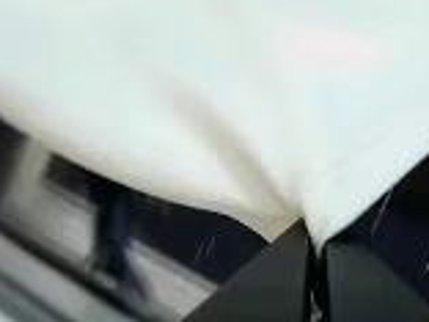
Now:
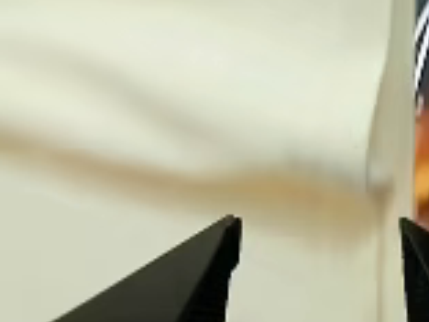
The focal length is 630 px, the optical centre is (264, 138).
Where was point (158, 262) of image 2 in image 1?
on the gripper
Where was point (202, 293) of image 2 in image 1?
on the gripper
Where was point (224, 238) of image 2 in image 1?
on the gripper
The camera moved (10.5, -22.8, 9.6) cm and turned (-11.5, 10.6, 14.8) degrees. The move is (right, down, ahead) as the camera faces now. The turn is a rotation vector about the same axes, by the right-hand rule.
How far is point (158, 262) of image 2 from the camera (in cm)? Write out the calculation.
Same point in image 1: it moves with the camera, so can't triangulate
Depth ~ 13.2 cm
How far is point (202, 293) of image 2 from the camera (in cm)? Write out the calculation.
Same point in image 1: it moves with the camera, so can't triangulate
Depth ~ 13.1 cm
